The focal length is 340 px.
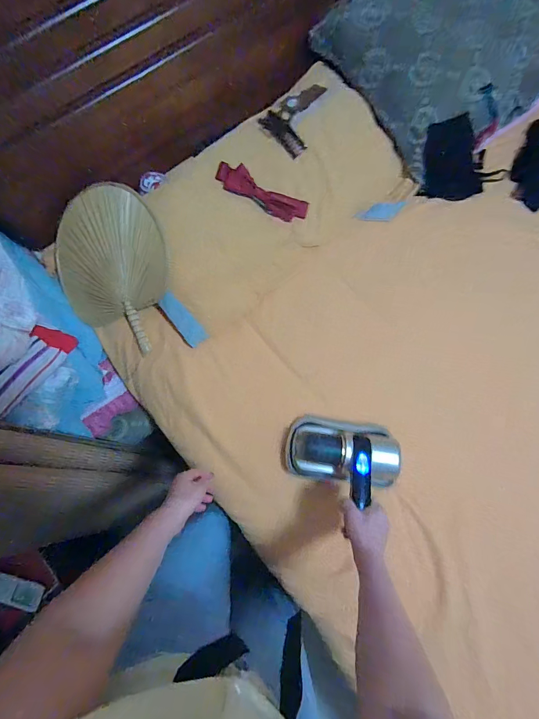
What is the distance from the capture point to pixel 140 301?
2.390 feet

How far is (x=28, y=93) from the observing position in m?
0.630

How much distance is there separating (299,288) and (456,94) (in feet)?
1.779

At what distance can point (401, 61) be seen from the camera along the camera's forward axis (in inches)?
29.58

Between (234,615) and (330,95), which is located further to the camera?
(330,95)

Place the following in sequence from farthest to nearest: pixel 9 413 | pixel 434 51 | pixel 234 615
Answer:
pixel 434 51
pixel 234 615
pixel 9 413

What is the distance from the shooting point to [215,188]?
2.347 feet

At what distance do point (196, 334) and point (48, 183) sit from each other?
46.6cm

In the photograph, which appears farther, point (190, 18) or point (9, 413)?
point (190, 18)

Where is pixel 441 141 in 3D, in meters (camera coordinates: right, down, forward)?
(0.394, -0.498, 0.769)

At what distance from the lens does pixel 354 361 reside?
0.814m

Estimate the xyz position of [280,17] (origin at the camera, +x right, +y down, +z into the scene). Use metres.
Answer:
(0.024, -0.778, 0.764)

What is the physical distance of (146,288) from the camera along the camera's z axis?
72.0cm

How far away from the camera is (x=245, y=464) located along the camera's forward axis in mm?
771

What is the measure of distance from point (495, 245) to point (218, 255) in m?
0.657

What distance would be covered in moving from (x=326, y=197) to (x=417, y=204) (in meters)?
0.249

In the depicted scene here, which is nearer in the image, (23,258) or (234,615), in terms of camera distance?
(234,615)

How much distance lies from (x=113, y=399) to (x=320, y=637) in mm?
666

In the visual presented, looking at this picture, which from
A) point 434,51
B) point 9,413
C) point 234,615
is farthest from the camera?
point 434,51

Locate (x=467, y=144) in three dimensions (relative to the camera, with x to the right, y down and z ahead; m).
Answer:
(0.466, -0.506, 0.790)

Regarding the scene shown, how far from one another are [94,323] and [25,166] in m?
0.339

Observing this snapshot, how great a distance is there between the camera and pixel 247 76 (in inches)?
32.85

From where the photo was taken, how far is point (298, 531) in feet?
2.356
